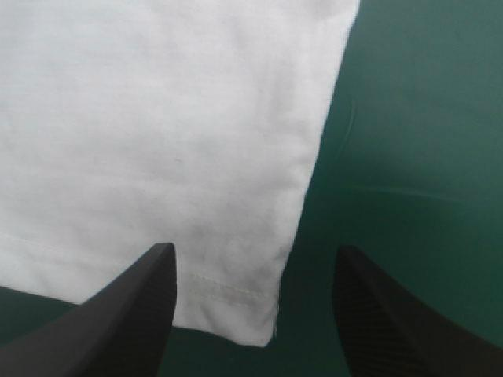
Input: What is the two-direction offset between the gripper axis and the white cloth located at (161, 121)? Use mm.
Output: Left by 32 millimeters and up by 42 millimeters.
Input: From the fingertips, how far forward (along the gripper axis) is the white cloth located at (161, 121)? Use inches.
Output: About 1.1 inches.
